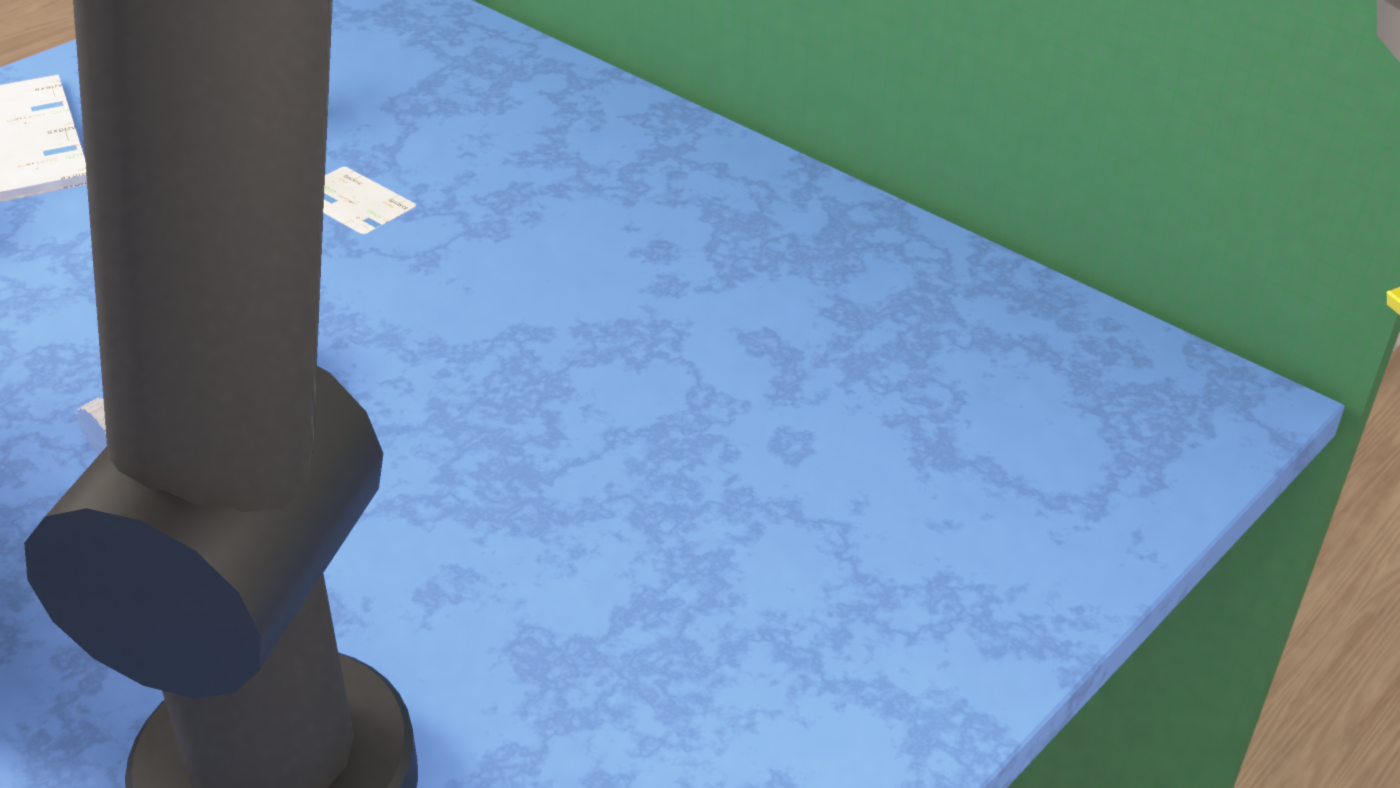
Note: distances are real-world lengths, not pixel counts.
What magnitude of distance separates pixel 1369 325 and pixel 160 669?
0.774 metres

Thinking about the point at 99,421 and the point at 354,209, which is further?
the point at 354,209

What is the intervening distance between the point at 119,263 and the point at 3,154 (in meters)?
0.804

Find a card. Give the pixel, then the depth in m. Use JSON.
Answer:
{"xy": [361, 201], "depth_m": 1.251}

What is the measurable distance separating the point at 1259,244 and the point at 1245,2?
16.5cm

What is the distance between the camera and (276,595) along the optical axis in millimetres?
657

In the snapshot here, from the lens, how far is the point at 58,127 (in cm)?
131.3

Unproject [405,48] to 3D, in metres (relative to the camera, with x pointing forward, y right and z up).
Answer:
(1.447, -0.264, 0.309)

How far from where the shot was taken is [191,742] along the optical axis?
29.39 inches

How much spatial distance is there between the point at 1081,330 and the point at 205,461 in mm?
693

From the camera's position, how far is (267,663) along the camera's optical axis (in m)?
0.712

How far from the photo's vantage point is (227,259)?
1.839ft

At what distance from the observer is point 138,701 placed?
2.849ft

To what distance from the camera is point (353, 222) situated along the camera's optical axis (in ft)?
4.028

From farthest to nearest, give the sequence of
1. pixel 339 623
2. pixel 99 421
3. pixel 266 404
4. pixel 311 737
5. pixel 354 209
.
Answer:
pixel 354 209 > pixel 99 421 > pixel 339 623 > pixel 311 737 > pixel 266 404

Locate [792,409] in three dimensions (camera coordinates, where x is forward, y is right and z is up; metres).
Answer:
(1.066, 0.061, -0.010)

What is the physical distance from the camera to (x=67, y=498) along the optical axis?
0.644 metres

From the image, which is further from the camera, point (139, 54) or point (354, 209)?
point (354, 209)
